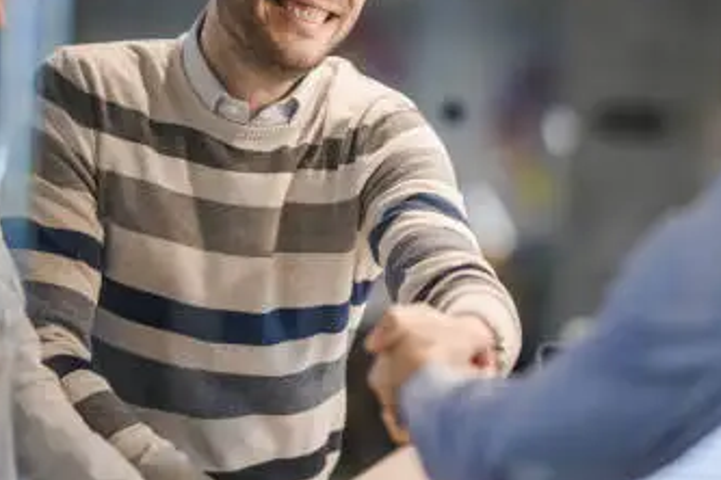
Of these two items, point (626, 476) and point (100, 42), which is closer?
point (626, 476)

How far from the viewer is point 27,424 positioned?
1.84 m

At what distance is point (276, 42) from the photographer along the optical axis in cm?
190

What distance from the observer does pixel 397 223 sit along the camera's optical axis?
1.92 meters

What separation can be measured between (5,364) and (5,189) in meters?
0.18

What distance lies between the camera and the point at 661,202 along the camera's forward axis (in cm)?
177

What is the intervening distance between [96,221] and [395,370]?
0.41 m

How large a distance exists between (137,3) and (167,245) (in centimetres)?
25

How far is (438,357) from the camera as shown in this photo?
1.61 metres

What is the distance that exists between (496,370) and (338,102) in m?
0.36

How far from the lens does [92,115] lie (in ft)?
6.15

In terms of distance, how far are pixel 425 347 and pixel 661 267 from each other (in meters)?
0.35

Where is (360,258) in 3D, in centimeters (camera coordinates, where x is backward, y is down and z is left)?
(-193, 2, 0)

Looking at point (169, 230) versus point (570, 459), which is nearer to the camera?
point (570, 459)

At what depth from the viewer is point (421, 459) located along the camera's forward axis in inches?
59.9

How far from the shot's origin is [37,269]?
1.85m

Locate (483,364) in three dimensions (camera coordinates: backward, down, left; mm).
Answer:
(-1715, 117, -116)

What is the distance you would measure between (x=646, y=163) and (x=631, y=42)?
127mm

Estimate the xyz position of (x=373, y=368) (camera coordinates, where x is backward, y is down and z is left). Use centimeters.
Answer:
(-172, 12, -1)

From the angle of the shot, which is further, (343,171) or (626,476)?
(343,171)

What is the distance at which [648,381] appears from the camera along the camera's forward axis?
1342 millimetres
